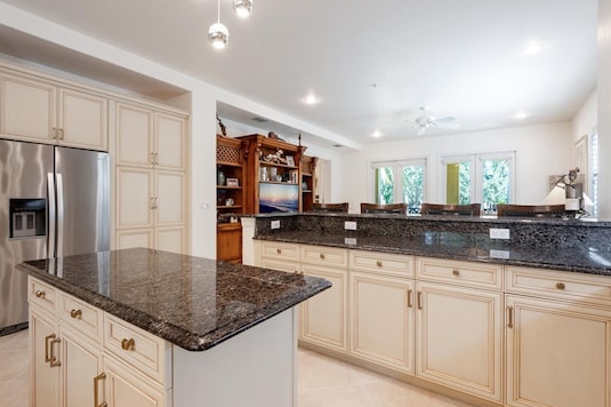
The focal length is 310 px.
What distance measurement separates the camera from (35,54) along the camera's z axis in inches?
120

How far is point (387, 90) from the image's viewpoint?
4.49 metres

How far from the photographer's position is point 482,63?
11.9ft

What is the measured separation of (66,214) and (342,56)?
321 cm

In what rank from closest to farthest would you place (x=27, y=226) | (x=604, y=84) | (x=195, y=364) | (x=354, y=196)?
(x=195, y=364), (x=604, y=84), (x=27, y=226), (x=354, y=196)

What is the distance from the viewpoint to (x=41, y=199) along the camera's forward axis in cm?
273

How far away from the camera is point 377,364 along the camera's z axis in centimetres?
213

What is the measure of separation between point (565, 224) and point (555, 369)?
87 centimetres

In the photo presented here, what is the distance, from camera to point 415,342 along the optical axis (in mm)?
1971

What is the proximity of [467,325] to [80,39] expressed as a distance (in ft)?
13.3

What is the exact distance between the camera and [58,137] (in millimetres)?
2915

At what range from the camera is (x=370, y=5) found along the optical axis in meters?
2.59

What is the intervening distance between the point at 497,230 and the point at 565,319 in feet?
2.45

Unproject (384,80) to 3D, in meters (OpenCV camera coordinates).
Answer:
(1.04, -1.62, 4.13)

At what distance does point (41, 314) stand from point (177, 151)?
2918 millimetres

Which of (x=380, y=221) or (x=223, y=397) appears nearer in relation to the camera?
(x=223, y=397)

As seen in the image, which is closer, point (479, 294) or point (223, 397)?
point (223, 397)

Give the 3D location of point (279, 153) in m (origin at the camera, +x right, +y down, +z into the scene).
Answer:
(-0.51, -0.95, 5.96)

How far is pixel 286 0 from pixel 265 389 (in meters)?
2.71

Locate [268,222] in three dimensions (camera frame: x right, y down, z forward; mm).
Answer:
(-341, 177, 2881)

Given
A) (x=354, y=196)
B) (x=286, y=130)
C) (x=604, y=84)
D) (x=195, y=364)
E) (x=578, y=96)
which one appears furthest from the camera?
(x=354, y=196)

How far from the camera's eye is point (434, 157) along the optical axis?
7533 mm
